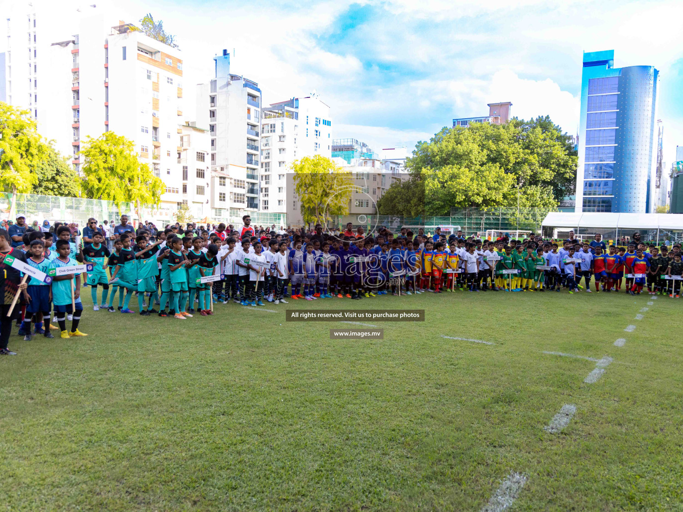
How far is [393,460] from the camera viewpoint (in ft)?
12.0

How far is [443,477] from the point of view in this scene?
3440mm

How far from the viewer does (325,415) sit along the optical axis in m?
4.47

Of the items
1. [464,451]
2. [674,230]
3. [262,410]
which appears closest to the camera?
[464,451]

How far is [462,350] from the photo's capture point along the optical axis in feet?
22.5

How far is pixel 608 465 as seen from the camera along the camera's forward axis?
3.60 meters

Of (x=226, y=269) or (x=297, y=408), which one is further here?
(x=226, y=269)

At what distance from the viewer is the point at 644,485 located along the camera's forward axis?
10.9ft

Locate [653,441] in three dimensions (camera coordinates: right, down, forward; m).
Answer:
(2.80, 1.67, 3.96)

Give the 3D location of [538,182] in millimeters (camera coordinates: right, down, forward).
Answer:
(17916, -6672, 40526)

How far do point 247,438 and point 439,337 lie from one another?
14.5ft

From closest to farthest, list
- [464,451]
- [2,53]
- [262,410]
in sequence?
[464,451] → [262,410] → [2,53]

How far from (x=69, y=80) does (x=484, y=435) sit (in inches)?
2514

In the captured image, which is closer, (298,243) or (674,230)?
(298,243)

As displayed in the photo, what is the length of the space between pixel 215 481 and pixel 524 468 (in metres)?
2.40

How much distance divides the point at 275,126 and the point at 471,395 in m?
71.9

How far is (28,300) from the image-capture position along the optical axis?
6.76 metres

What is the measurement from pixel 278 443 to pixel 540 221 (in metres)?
35.1

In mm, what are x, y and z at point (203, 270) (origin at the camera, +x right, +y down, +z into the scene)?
(-2814, 292, 9303)

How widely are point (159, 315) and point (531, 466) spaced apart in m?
7.70

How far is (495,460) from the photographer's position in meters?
3.67

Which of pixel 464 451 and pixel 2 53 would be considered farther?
pixel 2 53

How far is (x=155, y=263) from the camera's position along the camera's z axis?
30.9ft
